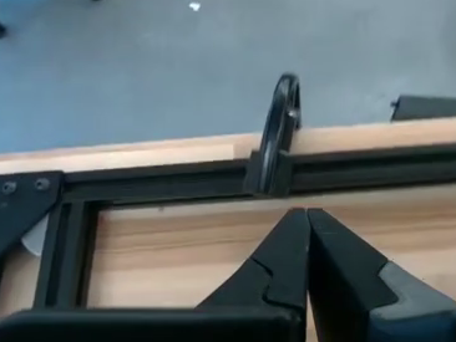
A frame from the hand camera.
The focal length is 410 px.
If this image were spun half a turn, would the gripper appear left of the black frame rail at (373,168)?
no
Would shoving the black frame rail at (373,168) leftward bring it closer to the middle of the picture?
yes
